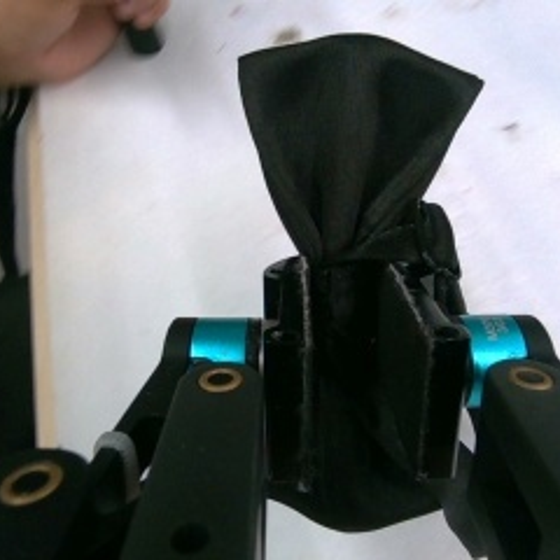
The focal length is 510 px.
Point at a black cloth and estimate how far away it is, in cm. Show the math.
Pixel: (355, 106)
Edge pixels: (357, 36), (394, 520)
Size in pixels = √((394 − 357)² + (520 − 36)²) = 485 px
True size ≈ 9.1 cm
Depth = focal length × true size ÷ size in pixels = 510 × 9.1 ÷ 485 = 9.6 cm
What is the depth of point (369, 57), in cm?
9.6
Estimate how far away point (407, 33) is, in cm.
32.8
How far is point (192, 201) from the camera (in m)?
0.273
